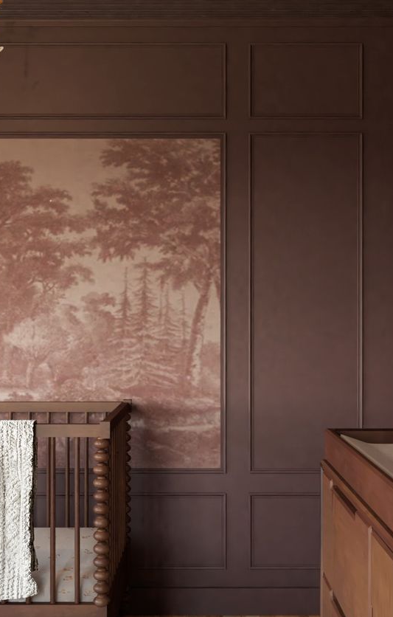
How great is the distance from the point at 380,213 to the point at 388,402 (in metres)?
0.84

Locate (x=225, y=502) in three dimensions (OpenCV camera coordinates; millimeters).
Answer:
(129, 865, 2867)

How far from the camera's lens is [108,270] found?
2900 mm

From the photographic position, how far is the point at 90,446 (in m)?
2.87

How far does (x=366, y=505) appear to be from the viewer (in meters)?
1.16

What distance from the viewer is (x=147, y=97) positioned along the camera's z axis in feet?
9.58

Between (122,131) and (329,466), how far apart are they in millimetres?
1943

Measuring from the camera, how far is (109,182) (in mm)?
2913

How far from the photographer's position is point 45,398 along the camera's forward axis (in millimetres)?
2891

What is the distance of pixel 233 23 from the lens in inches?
114

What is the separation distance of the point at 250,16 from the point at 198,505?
218 centimetres

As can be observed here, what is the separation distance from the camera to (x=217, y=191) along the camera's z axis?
2.91m

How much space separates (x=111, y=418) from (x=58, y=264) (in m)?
0.95

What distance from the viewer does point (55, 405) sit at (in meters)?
2.78

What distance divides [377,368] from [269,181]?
3.16 feet

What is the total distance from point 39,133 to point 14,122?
0.40 ft

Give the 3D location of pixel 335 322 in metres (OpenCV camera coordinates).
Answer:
(0.62, 0.06, 2.88)

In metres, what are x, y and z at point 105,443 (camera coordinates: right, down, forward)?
(-0.29, 0.43, 2.08)
